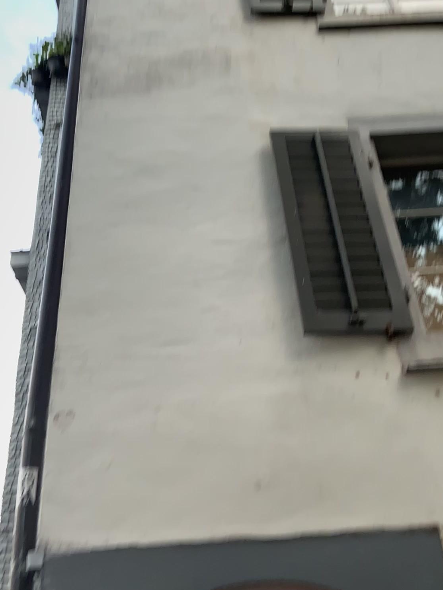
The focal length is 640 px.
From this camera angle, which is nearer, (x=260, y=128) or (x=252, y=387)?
(x=252, y=387)

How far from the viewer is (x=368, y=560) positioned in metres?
2.62

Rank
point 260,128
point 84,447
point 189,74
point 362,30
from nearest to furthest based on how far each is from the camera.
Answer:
1. point 84,447
2. point 260,128
3. point 189,74
4. point 362,30

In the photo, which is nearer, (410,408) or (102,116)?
(410,408)

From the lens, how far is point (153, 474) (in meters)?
2.82

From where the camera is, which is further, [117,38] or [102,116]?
[117,38]

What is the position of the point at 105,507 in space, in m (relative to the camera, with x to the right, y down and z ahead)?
(-0.50, 0.91, 2.76)

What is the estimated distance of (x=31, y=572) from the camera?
2.70 meters

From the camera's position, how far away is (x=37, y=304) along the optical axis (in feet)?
11.3

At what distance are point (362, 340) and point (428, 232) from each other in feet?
6.52

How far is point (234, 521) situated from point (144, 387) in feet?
2.40

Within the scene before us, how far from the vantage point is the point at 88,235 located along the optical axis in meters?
3.52

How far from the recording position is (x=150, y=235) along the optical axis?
11.5ft

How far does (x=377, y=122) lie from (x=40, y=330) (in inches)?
92.1

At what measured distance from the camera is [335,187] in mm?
3548

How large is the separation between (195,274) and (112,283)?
1.45ft

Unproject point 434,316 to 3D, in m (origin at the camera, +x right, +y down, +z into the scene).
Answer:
(1.06, 0.11, 3.20)

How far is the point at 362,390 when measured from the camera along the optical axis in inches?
118

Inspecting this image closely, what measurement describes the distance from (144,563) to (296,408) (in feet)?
3.06

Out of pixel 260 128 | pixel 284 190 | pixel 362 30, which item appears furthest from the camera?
pixel 362 30

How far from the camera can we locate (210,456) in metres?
2.86

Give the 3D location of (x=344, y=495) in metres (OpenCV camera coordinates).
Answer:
(0.53, 0.86, 2.77)

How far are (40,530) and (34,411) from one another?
1.83 feet
